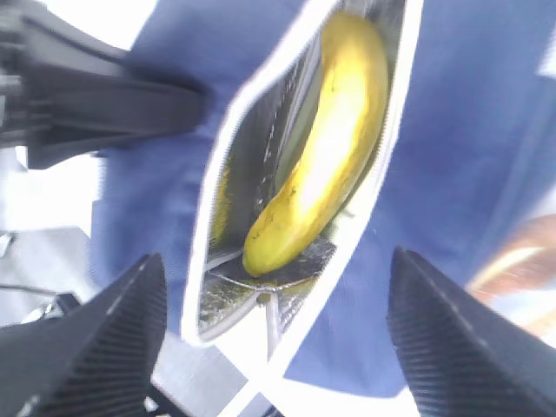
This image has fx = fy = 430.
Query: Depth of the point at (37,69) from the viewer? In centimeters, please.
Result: about 16.3 centimeters
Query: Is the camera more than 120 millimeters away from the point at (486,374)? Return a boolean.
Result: false
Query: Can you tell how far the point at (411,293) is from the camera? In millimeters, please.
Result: about 102 millimeters
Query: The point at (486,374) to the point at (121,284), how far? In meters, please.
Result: about 0.076 meters
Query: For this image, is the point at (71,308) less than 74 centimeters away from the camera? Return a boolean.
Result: true
